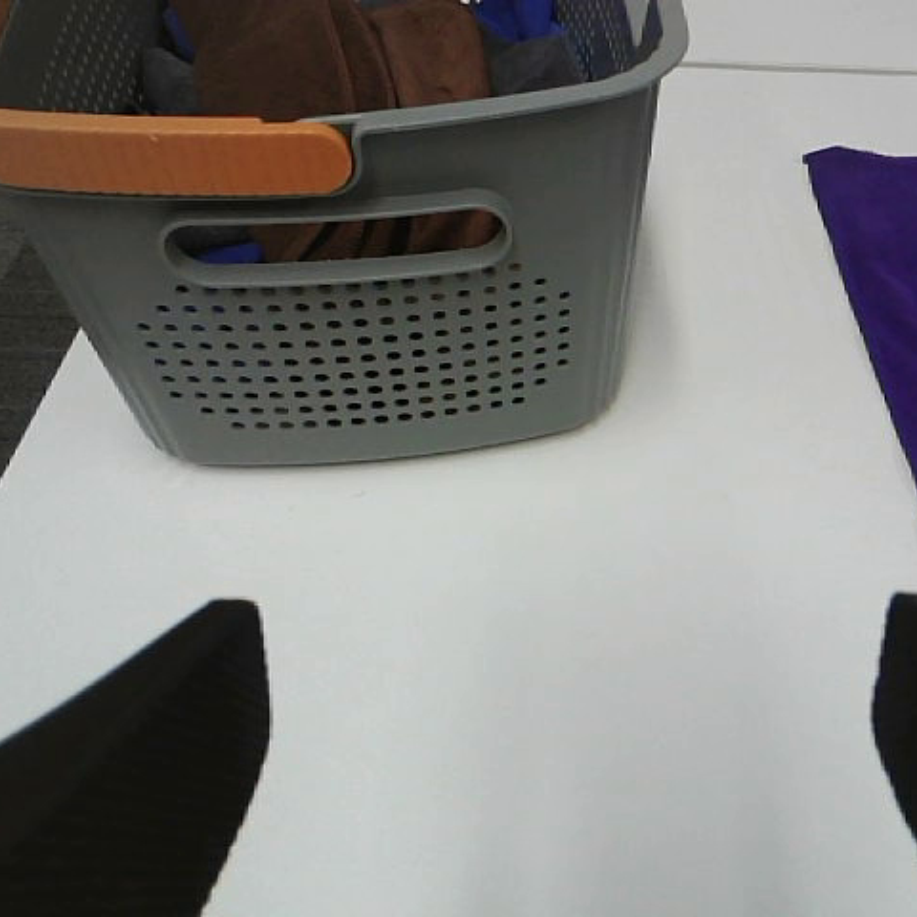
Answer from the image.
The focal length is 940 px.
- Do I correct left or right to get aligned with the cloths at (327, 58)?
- Left
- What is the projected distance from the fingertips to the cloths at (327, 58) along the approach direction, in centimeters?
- Roughly 40.7 centimetres
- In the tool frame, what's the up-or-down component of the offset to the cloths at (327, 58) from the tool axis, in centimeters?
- Up 7.2 centimetres
